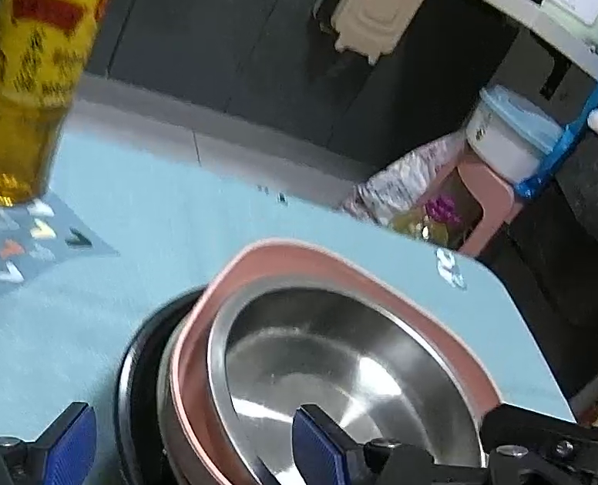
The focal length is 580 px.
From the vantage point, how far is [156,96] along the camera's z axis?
1560 millimetres

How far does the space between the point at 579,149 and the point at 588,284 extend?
0.262 meters

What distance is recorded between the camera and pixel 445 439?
21.0 centimetres

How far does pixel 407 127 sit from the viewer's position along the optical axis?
5.915ft

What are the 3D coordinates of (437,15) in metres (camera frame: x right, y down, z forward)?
(0.423, -0.658, 1.572)

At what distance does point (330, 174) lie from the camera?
6.119 feet

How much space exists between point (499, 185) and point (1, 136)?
3.647ft

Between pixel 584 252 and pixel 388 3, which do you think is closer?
pixel 584 252

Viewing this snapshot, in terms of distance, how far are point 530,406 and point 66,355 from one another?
36.0cm

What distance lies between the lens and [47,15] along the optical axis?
249mm

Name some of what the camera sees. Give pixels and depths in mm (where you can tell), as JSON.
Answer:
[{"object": "pink bowl", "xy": [345, 271]}, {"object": "yellow oil bottle", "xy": [45, 50], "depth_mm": 260}, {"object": "black plate", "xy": [132, 405]}, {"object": "steel bowl", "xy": [337, 373], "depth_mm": 226}]

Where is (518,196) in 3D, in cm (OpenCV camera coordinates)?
(48.1, -10.3, 119.7)

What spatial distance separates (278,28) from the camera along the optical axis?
4.944 ft

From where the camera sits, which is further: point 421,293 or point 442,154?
point 442,154

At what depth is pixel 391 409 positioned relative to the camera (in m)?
0.223

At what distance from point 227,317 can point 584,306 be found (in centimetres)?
102.9

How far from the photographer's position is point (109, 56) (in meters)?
1.450

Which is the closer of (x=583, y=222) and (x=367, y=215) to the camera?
(x=583, y=222)
